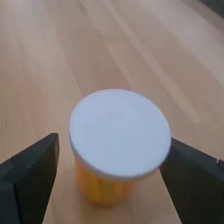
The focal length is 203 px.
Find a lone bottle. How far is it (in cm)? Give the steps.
Position in the image: (119, 138)
Edges: (73, 153), (170, 137)
Size in the image = sqrt((170 - 73)^2 + (153 - 137)^2) = 98 px
True size: about 4.1 cm
Distance from the camera = focal length * true size / size in the image = 203 * 4.1 / 98 = 8.5 cm
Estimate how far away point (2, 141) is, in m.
0.152
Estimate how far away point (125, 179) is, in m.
0.078
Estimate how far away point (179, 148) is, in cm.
8.5
